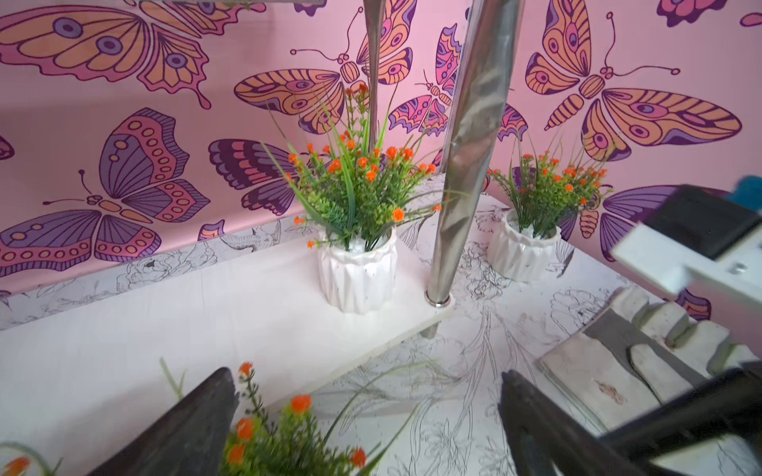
the single orange-flowered plant seen at (355,248) L-R distance from jaws (centimetres): left by 1.3
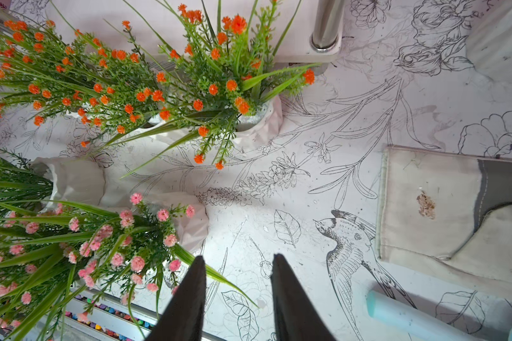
the grey-white cloth seen at (454,211) L-R distance from jaws (centimetres): right by 24.3
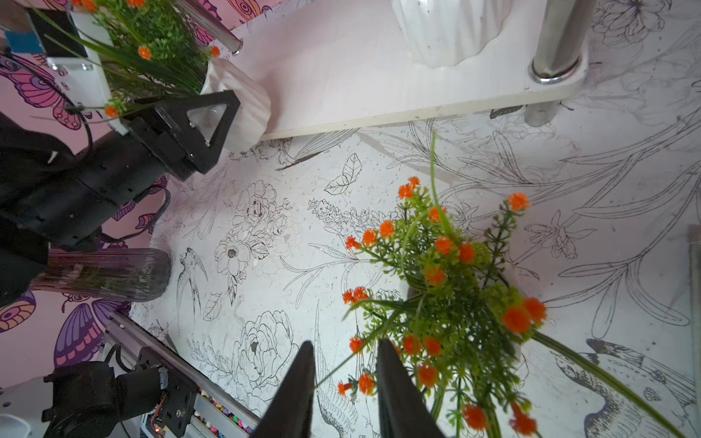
the loose orange plant seen at (451,303) L-R distance from jaws (centimetres): right by 5.4
